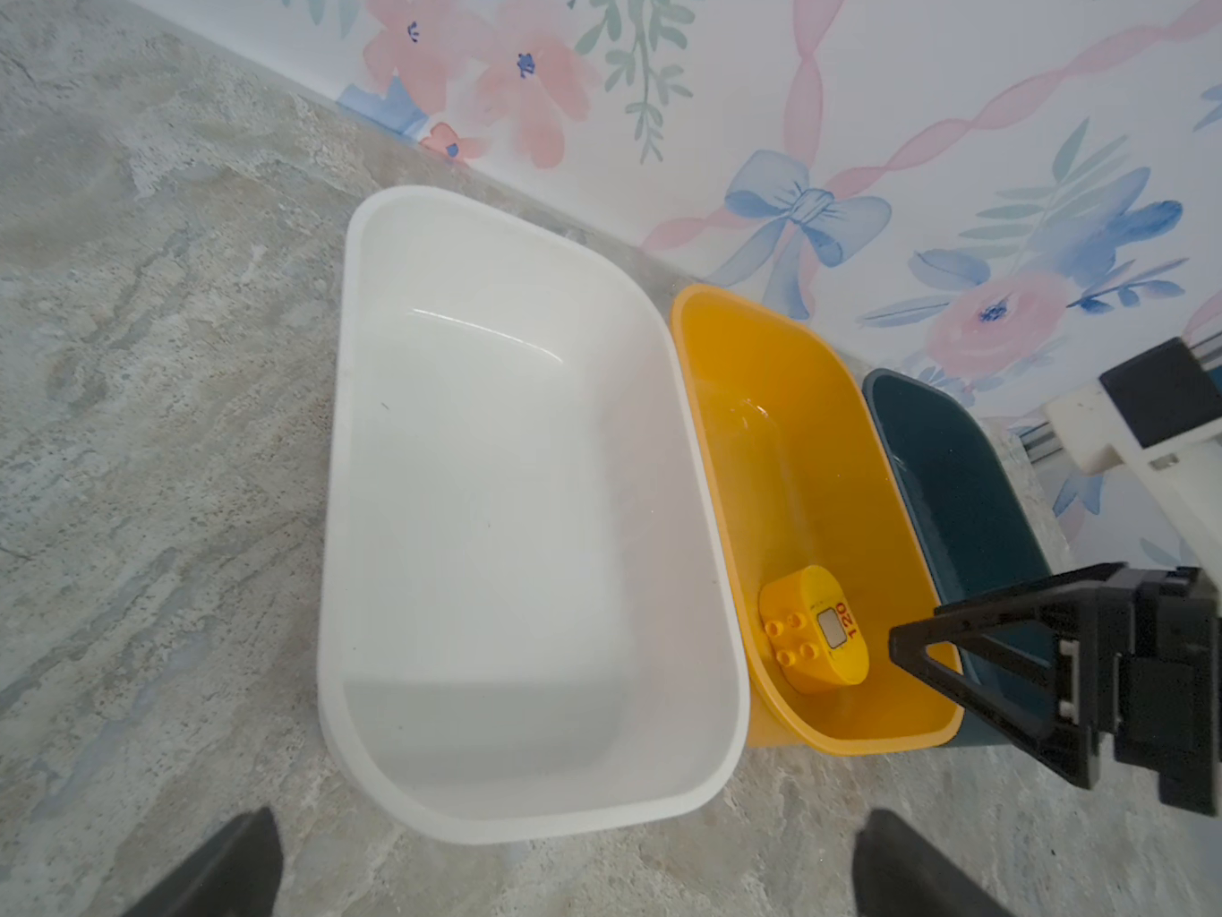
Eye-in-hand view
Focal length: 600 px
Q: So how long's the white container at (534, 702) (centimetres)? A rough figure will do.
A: 24 cm
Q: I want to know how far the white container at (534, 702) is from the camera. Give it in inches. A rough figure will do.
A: 10 in
